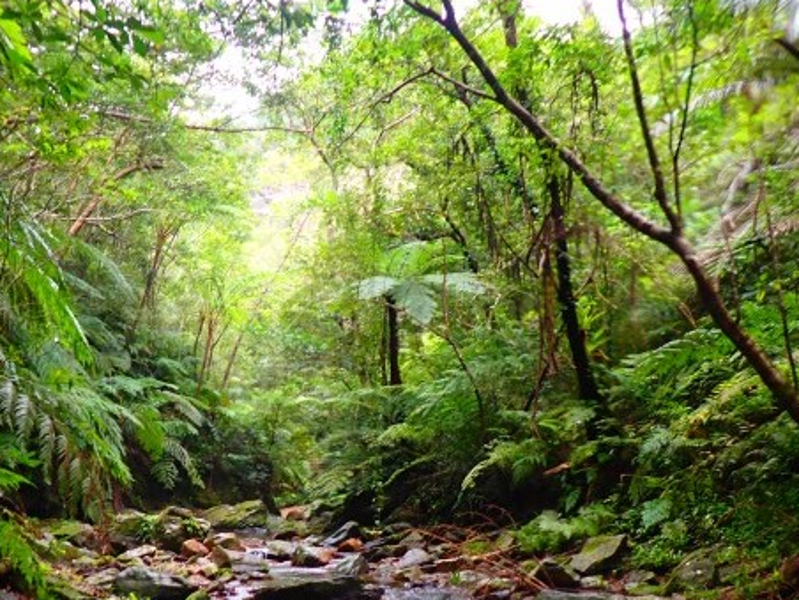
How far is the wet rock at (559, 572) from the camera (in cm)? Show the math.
Edge pixels: (539, 562), (576, 587)
Actual span: about 33.2 cm
Span in pixels = sqrt((576 - 539)^2 + (587 - 562)^2) = 45 px
Focal length: about 720 px
Depth = focal length * actual span / span in pixels = 720 * 33.2 / 45 = 531.2 cm
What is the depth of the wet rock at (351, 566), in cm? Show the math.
Edge pixels: (331, 566), (367, 568)
Actual span: about 35.7 cm
Span in pixels = sqrt((367 - 331)^2 + (568 - 566)^2) = 36 px
Depth = focal length * actual span / span in pixels = 720 * 35.7 / 36 = 714.0 cm
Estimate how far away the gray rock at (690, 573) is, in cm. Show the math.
Edge pixels: (669, 574), (717, 574)
Actual span: about 31.6 cm
Span in pixels = 717 - 669 = 48 px
Depth = focal length * actual span / span in pixels = 720 * 31.6 / 48 = 474.0 cm
